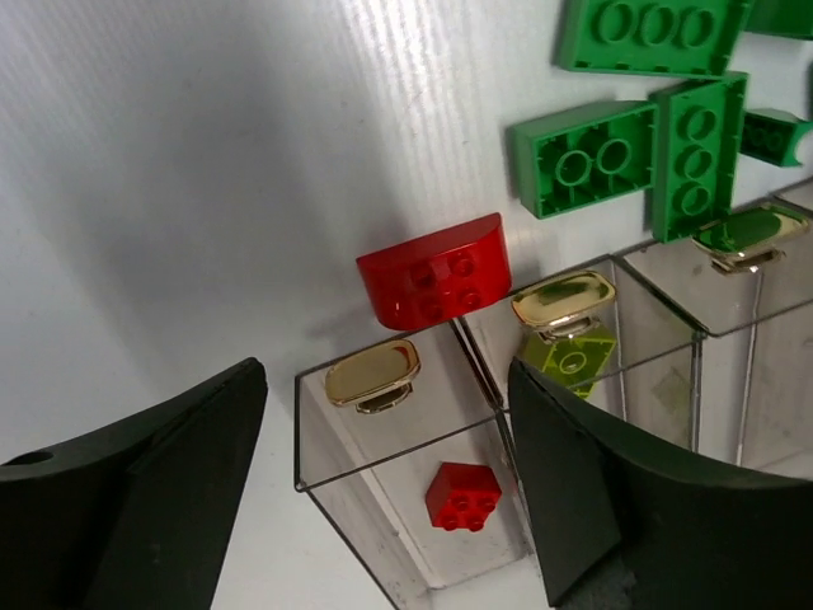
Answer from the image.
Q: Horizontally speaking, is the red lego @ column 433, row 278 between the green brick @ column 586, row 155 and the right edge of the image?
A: no
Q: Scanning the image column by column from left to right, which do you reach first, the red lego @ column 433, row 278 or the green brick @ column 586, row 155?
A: the red lego
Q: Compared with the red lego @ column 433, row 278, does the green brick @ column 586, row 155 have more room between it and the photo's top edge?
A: no
